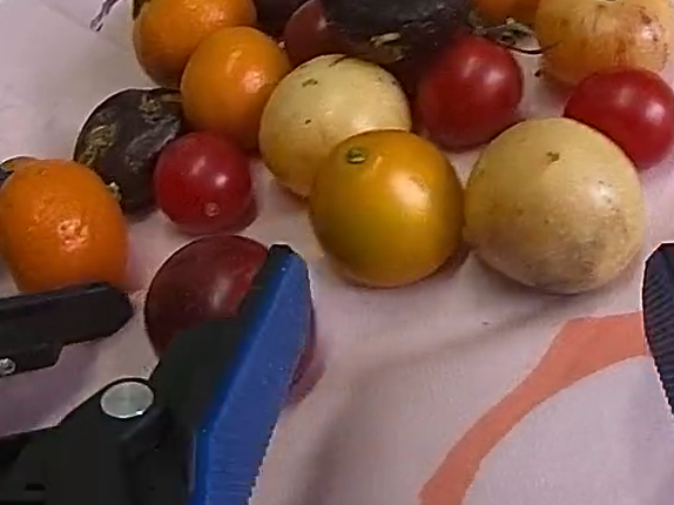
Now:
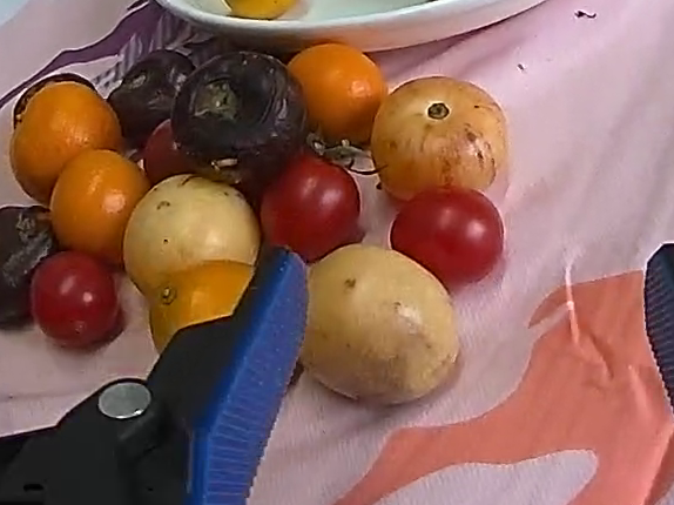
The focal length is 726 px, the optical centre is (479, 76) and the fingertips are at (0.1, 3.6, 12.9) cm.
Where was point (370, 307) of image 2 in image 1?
[572, 183]
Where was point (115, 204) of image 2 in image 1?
[255, 82]
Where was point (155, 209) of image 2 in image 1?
[299, 88]
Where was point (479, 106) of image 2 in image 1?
out of view
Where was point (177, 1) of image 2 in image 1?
out of view
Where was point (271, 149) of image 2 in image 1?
[437, 21]
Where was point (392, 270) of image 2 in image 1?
[588, 146]
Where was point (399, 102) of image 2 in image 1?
out of view
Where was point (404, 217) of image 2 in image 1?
[579, 98]
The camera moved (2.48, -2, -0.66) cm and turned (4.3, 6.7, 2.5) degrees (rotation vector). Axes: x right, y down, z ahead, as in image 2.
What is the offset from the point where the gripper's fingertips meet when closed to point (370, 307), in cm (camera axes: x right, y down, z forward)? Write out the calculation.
Same point in image 1: (572, 183)
Lens distortion: small
Corrected for the turn = (572, 183) rotated by (-4.3, -6.7, -2.5) degrees = (493, 236)
Shift in x = 493 - 370 = 123 px
Pixels from centre = 493 - 479 = 14 px
Depth = (focal length × move right - pixels from centre × move ahead) / shift = (726 × 2.48 - 14 × (-0.66)) / 123 = (1800.48 - (-9.24)) / 123 = 1809.72 / 123 = 14.7 cm
Right of the camera ≈ -2.3 cm
Down from the camera ≈ 4.9 cm
Offset = (right, down, depth) - fingertips = (-2.3, 4.9, 14.7) - (0.1, 3.6, 12.9) = (-2.4, 1.3, 1.8) cm
Between the fingers? maybe
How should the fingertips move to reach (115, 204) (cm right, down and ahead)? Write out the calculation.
Same point in image 1: (255, 82)
Lens distortion: too large to triangulate
Estimated depth ≈ 20.4 cm
Right of the camera ≈ -11.4 cm
Down from the camera ≈ 4.0 cm
Offset = (right, down, depth) - fingertips = (-11.4, 4.0, 20.4) - (0.1, 3.6, 12.9) = (-11.5, 0.4, 7.5) cm
Between the fingers? no
